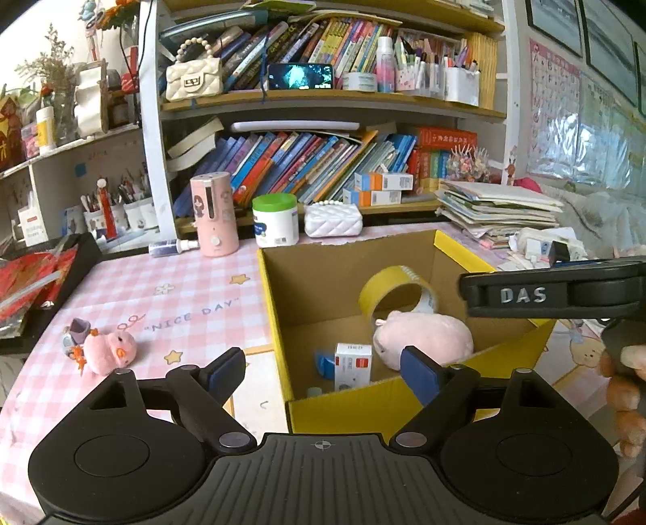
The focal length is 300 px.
Q1. how far away is the small purple toy @ (x=74, y=331) from the camera in this shot
Report lengths in millimeters. Answer in a sentence.
A1. The distance from the camera to the small purple toy @ (x=74, y=331) comes out to 311 mm.

Q2. Can you see whether the pink cylinder @ (x=214, y=213) or the surface at (x=116, y=313) is farther from the camera? Answer in a sentence.
A2. Of the pink cylinder @ (x=214, y=213) and the surface at (x=116, y=313), the camera is farther from the pink cylinder @ (x=214, y=213).

Q3. Please estimate how far the white quilted purse @ (x=332, y=218) lies from the pink cylinder @ (x=214, y=213). Report lengths in millimeters. Answer in a sentence.
A3. The pink cylinder @ (x=214, y=213) lies at a distance from the white quilted purse @ (x=332, y=218) of about 245 mm.

Q4. How much is the distance from the small white carton @ (x=352, y=363) to the small pink plush pig @ (x=108, y=351)? Report lengths in millimeters. Answer in a sentence.
A4. The segment joining the small white carton @ (x=352, y=363) and the small pink plush pig @ (x=108, y=351) has a length of 292 mm.

Q5. In this picture, how far from the camera is the green-lidded tub @ (x=275, y=220)? Report lengths in millimeters. Answer in a sentence.
A5. The estimated depth of the green-lidded tub @ (x=275, y=220) from the camera is 578 mm.

